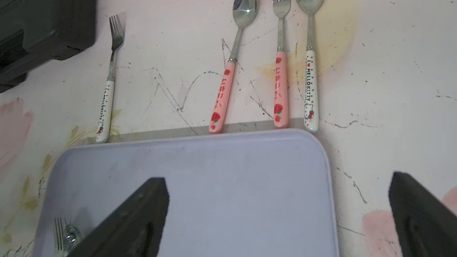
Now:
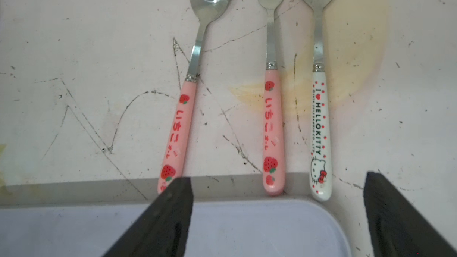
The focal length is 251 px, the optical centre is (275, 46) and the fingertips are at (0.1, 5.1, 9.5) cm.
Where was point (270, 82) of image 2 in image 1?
[278, 58]
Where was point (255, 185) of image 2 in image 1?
[269, 126]
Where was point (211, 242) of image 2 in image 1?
[240, 163]
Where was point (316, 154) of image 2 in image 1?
[307, 101]
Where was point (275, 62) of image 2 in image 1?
[282, 47]
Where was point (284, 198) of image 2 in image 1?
[286, 129]
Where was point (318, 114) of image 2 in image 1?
[308, 75]
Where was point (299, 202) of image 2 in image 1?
[295, 130]
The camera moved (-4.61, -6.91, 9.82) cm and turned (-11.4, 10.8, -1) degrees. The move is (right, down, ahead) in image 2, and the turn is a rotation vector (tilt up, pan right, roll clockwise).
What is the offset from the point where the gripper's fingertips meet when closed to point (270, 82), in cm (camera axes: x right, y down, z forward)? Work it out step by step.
In image 1: (278, 58)
Lens distortion: small
Corrected for the turn = (278, 58) rotated by (11.4, -10.8, 1) degrees = (230, 7)
Disparity in y = 7 - 82 = -75 px
Pixels from centre = 7 - 46 = -39 px
Depth = (focal length * move down - pixels from centre * move ahead) / disparity = (251 * (-6.91) - (-39) * 9.82) / (-75) = (-1734.41 - (-382.98)) / (-75) = -1351.43 / (-75) = 18.0 cm
Right of the camera: about -0.4 cm
Down from the camera: about 2.4 cm
From the fingertips = (right, down, depth) - fingertips = (-0.4, 2.4, 18.0) - (0.1, 5.1, 9.5) = (-0.5, -2.7, 8.5) cm
Between the fingers? no
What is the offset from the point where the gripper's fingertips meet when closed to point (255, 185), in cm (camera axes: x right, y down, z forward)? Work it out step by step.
In image 1: (269, 126)
Lens distortion: small
Corrected for the turn = (269, 126) rotated by (11.4, -10.8, 1) degrees = (221, 74)
Disparity in y = 74 - 185 = -111 px
Pixels from centre = 74 - 46 = 28 px
Depth = (focal length * move down - pixels from centre * move ahead) / disparity = (251 * (-6.91) - 28 * 9.82) / (-111) = (-1734.41 - 274.96) / (-111) = -2009.37 / (-111) = 18.1 cm
Right of the camera: about -1.5 cm
Down from the camera: about 9.4 cm
From the fingertips = (right, down, depth) - fingertips = (-1.5, 9.4, 18.1) - (0.1, 5.1, 9.5) = (-1.6, 4.3, 8.6) cm
Between the fingers? no
